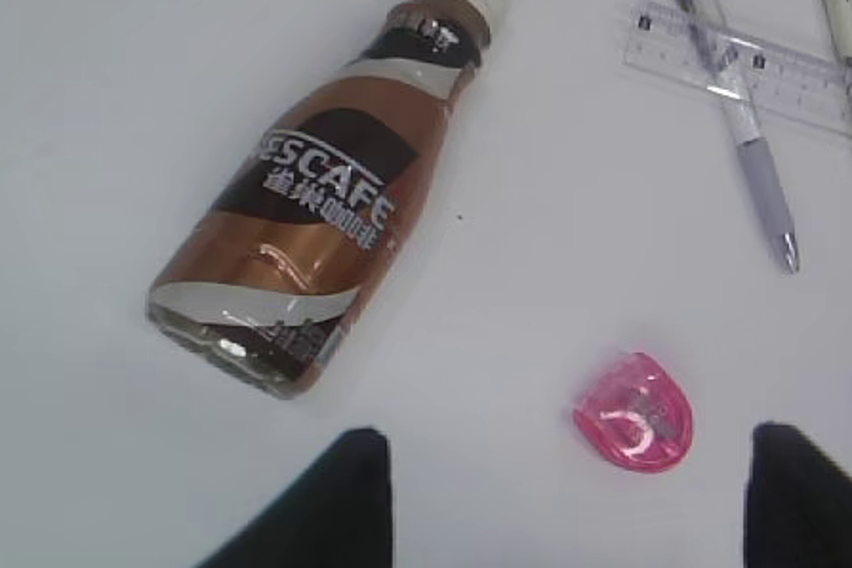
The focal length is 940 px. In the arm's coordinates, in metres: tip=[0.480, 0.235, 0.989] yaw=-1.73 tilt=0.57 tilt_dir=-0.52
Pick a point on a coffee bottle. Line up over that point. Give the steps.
Coffee bottle: pixel (334, 193)
Going straight down, the gripper lands at: (420, 433)
Gap right in the image ≈ -0.033 m
Gap up in the image ≈ 0.074 m
Image right, in the arm's axes = (cos(yaw), sin(yaw)) = (cos(-1.73), sin(-1.73)) = (-0.159, -0.987)
Image up, in the arm's axes = (-sin(yaw), cos(yaw)) = (0.987, -0.159)
Move = gap right × image right + gap up × image up = -0.033 × (-0.159, -0.987) + 0.074 × (0.987, -0.159) = (0.078, 0.021) m
Goal = tip + move = (0.480, 0.235) + (0.078, 0.021) = (0.558, 0.256) m
Distance to move = √(0.078² + 0.021²) = 0.081 m
Lined up before the move (within 0.02 m)? 0.081 ≥ 0.02, so no
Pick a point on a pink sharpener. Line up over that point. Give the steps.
Pink sharpener: pixel (633, 412)
Going straight down, the gripper lands at: (420, 433)
Gap right in the image ≈ 0.076 m
Gap up in the image ≈ 0.008 m
Image right, in the arm's axes = (cos(yaw), sin(yaw)) = (cos(-1.73), sin(-1.73)) = (-0.159, -0.987)
Image up, in the arm's axes = (-sin(yaw), cos(yaw)) = (0.987, -0.159)
Move = gap right × image right + gap up × image up = 0.076 × (-0.159, -0.987) + 0.008 × (0.987, -0.159) = (-0.004, -0.076) m
Goal = tip + move = (0.480, 0.235) + (-0.004, -0.076) = (0.476, 0.159) m
Distance to move = √((-0.004)² + (-0.076)²) = 0.076 m
Lined up before the move (within 0.02 m)? 0.076 ≥ 0.02, so no
